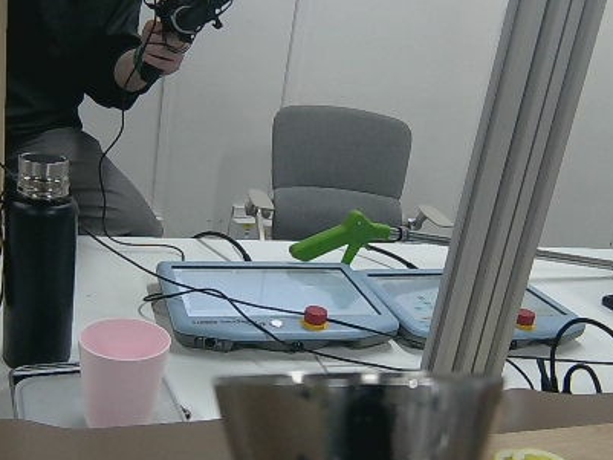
### The point at x=227, y=398 — depth? Answer in a sentence.
The camera is separated from the point at x=227, y=398 by 137 mm.

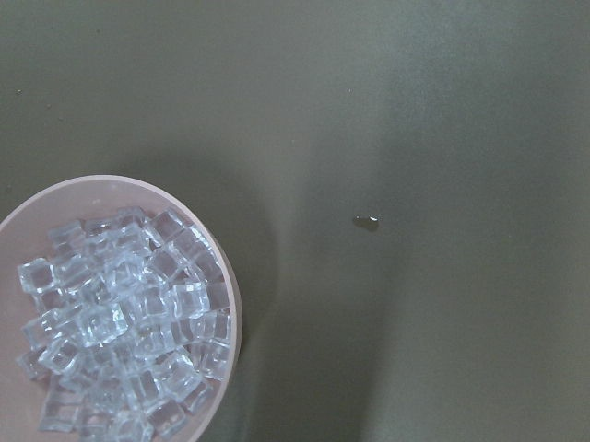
### The point at x=125, y=414 — depth? Answer in a sentence.
The camera is separated from the point at x=125, y=414 by 300 mm.

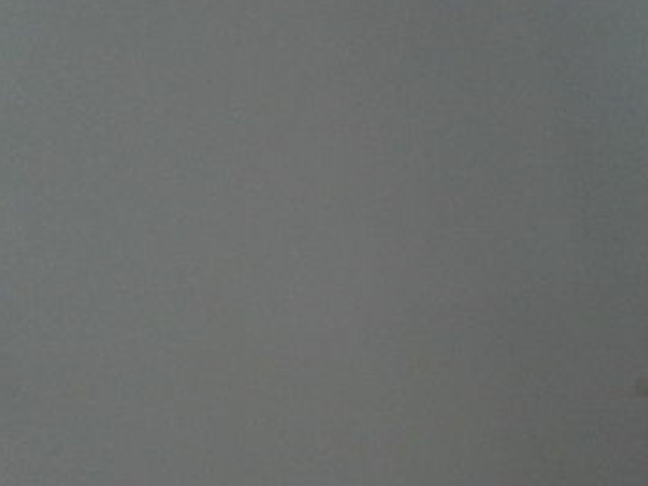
### The point at x=401, y=386 — depth? Answer in a sentence.
The camera is separated from the point at x=401, y=386 by 369 mm.

